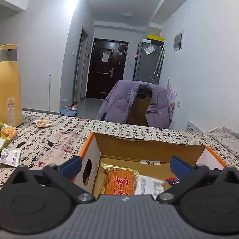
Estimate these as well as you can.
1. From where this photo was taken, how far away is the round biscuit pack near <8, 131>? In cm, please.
About 33.8 cm.
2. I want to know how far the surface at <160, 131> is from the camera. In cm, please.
About 59.9 cm.
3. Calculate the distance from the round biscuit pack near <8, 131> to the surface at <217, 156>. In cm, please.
About 61.9 cm.
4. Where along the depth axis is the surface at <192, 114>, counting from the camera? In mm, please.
About 1451 mm.
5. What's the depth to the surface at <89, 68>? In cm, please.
About 439.4 cm.
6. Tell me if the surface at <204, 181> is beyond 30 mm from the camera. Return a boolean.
True
